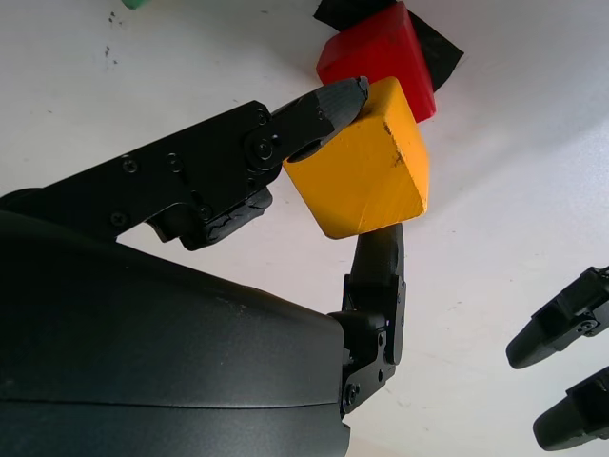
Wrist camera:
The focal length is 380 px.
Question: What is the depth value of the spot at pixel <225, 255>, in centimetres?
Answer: Somewhere near 36 cm.

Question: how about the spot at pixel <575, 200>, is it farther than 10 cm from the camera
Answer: yep

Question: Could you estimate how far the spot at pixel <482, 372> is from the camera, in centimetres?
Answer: The spot at pixel <482, 372> sits about 41 cm away.

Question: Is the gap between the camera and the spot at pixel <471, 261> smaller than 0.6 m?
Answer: yep

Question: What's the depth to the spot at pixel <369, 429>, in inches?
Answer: Roughly 22 in from the viewpoint.

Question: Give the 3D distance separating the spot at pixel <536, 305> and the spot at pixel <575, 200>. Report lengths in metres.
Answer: Just about 0.12 m.

